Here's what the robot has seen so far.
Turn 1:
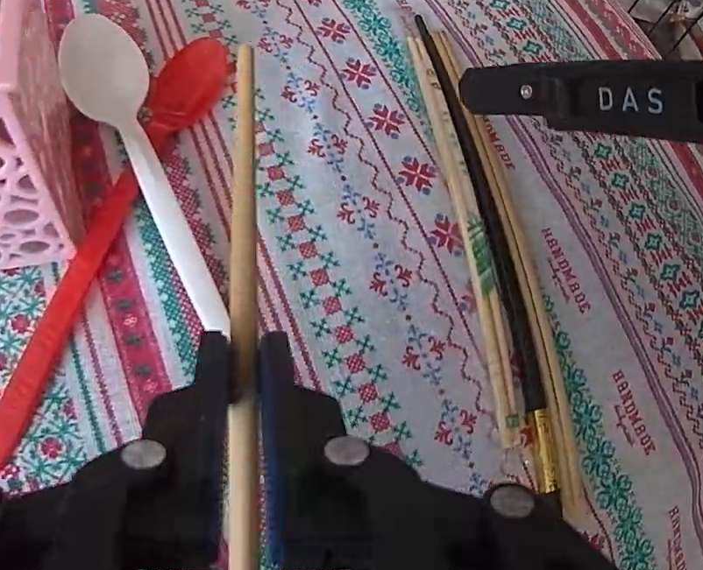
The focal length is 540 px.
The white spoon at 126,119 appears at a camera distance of 0.182 metres.
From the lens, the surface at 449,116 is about 0.230 metres away.
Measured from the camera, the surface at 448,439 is 0.186 metres away.
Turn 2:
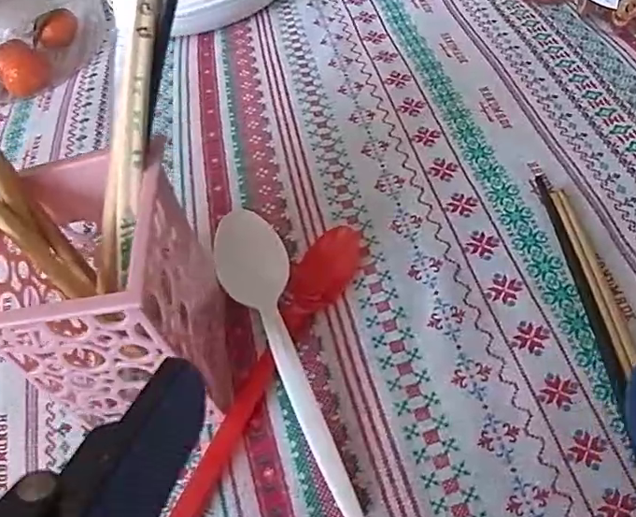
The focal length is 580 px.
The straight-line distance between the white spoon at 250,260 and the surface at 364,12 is 0.244 metres.
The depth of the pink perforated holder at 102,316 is 0.175 metres.
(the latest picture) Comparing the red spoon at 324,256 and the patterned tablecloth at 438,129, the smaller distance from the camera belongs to the red spoon.
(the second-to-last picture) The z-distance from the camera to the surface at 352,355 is 0.188 metres.
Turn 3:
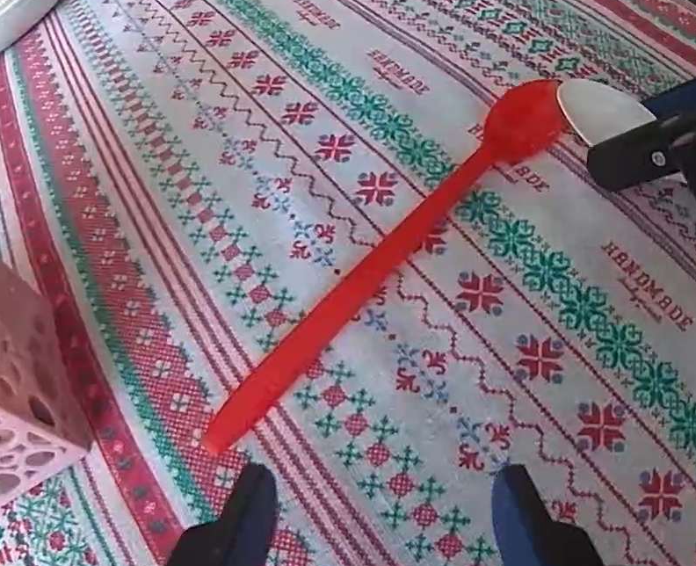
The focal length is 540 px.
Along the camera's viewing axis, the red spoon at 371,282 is 0.177 metres out.
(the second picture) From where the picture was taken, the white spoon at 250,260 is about 0.279 metres away.
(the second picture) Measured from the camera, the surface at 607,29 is 0.371 metres away.
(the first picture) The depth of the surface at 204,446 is 0.081 metres.
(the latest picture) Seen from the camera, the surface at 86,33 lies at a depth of 0.294 metres.
